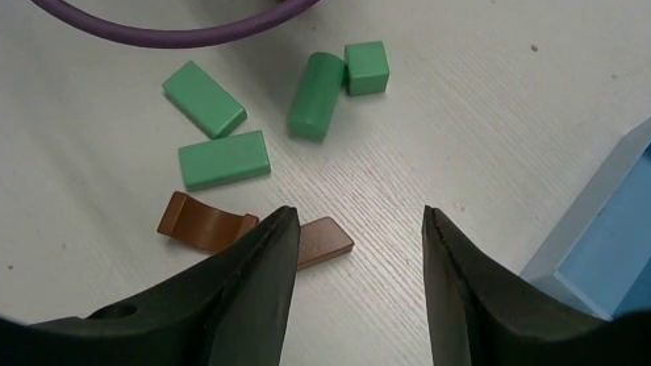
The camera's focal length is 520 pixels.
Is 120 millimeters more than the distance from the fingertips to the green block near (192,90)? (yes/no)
No.
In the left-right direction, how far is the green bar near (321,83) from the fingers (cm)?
Left 3.9 centimeters.
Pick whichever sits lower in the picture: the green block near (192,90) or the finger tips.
The finger tips.
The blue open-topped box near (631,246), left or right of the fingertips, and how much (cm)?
Right 19.8 centimeters.
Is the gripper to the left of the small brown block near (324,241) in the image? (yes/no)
No.
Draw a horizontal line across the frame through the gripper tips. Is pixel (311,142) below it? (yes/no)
No.
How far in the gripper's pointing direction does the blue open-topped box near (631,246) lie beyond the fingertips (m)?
0.118 meters.
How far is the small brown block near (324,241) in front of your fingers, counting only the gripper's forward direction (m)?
0.093 meters.
